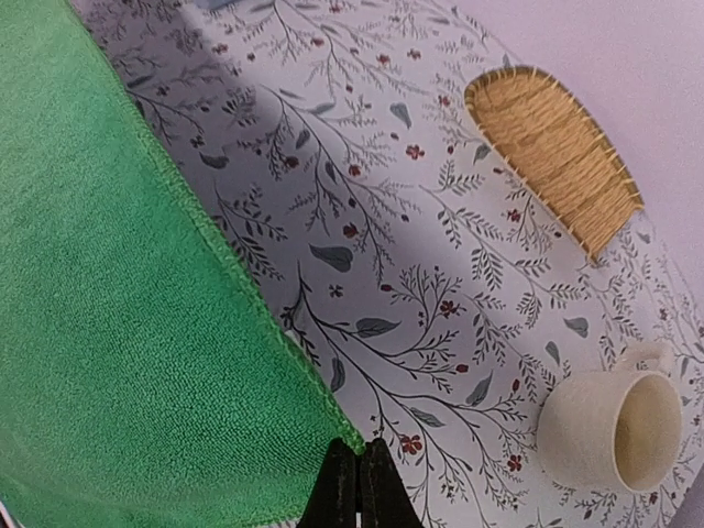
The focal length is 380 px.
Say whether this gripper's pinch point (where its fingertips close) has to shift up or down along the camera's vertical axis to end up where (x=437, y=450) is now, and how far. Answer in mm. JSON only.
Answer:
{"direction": "down", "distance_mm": 84}

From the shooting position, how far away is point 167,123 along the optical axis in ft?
0.984

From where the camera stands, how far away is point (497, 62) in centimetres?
39.3

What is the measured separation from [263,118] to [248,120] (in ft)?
0.046

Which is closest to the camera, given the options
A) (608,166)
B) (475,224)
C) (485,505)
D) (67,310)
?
(67,310)

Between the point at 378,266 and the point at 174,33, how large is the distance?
1.158 feet

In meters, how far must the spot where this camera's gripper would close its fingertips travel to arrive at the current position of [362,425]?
0.162

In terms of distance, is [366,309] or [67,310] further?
[366,309]

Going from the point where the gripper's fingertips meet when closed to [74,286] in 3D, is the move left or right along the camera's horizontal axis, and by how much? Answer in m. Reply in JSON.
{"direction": "left", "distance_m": 0.132}

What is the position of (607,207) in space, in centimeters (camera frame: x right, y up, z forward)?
(25.4, 5.5, 31.4)

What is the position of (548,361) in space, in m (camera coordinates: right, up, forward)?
(0.163, -0.083, 0.278)

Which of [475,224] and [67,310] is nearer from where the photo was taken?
[67,310]

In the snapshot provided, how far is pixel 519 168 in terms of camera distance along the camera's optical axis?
296 millimetres

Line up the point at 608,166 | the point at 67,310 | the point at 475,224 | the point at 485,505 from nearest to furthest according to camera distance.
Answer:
the point at 67,310
the point at 485,505
the point at 475,224
the point at 608,166

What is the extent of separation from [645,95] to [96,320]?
492mm

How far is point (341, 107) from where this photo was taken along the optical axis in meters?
0.330

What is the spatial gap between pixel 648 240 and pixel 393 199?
0.313 m

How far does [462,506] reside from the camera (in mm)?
231

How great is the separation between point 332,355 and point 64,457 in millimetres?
182

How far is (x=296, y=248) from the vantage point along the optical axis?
0.915 feet

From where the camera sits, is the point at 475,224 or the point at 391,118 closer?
the point at 475,224

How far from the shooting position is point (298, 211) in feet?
0.948

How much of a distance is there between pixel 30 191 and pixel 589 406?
1.226 ft

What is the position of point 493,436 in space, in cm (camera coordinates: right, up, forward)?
(10.6, -13.3, 25.2)

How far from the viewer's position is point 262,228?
0.280 metres

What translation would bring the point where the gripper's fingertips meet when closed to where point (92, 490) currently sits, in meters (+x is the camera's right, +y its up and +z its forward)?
(-0.120, -0.052, 0.027)

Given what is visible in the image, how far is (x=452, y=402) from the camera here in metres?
0.257
